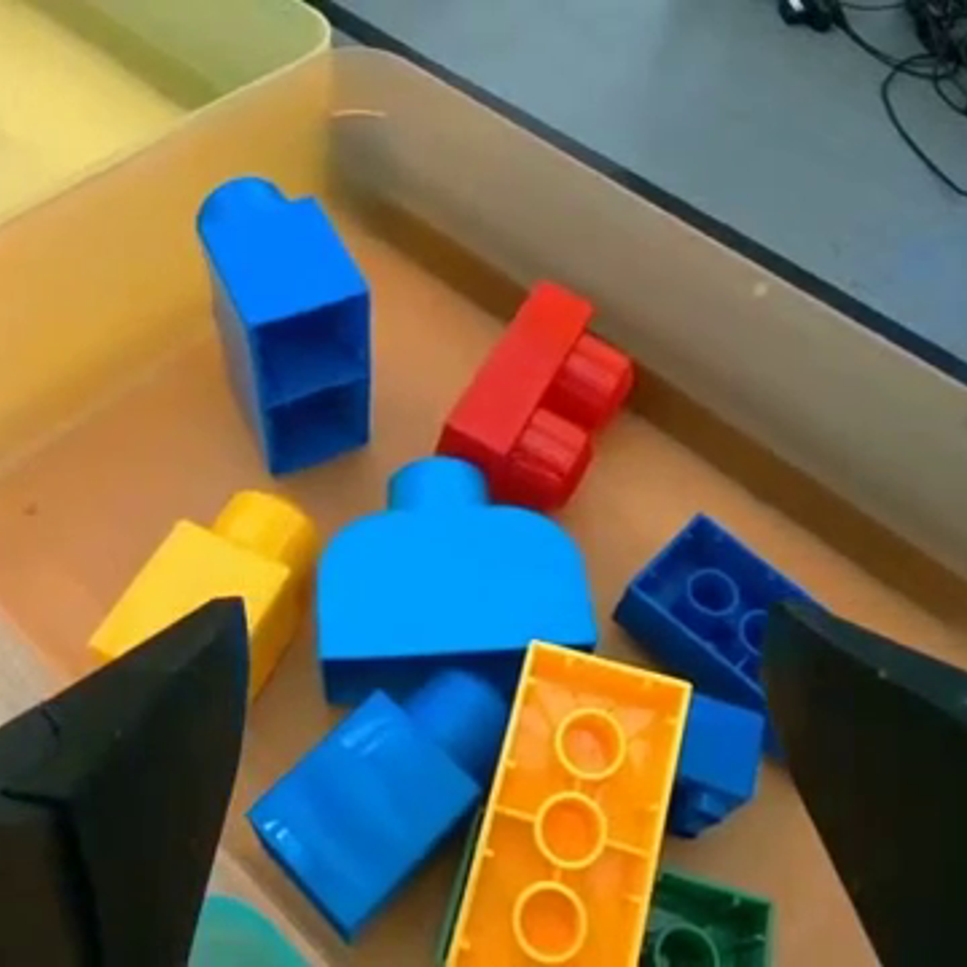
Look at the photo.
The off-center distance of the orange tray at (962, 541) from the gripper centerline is 13 centimetres to the right.
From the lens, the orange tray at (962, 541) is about 22 centimetres away.
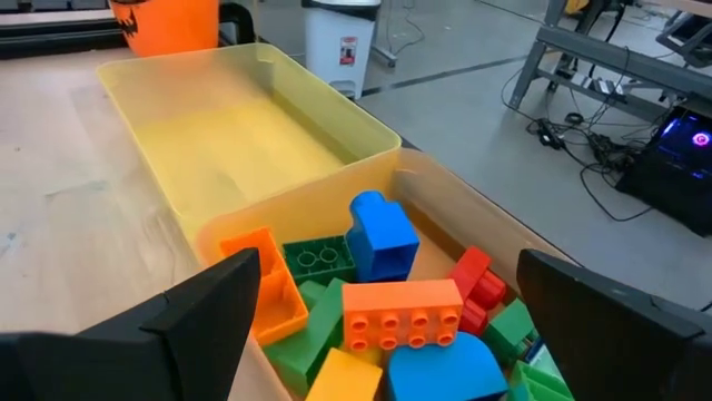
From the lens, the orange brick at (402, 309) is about 19 centimetres away.
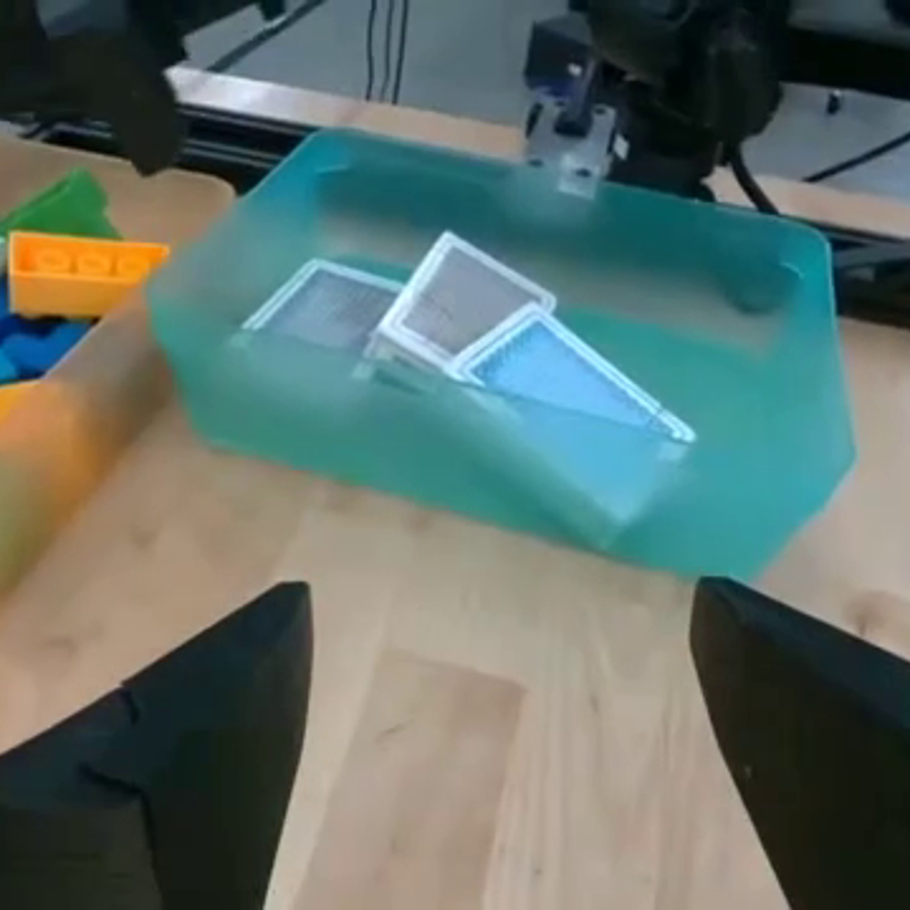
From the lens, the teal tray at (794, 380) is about 33 centimetres away.
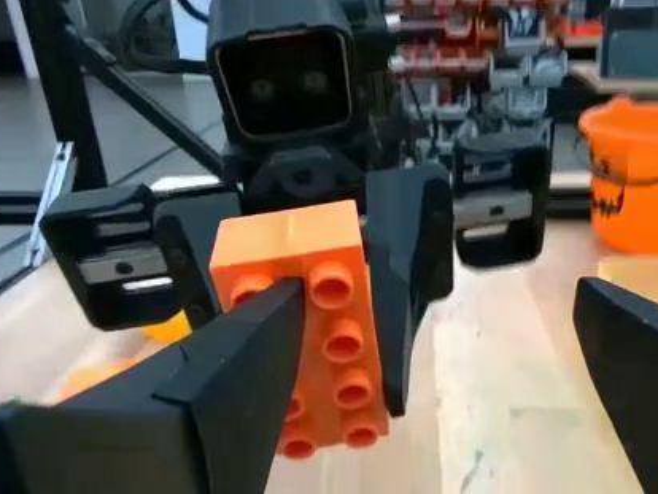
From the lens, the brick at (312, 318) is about 11 centimetres away.
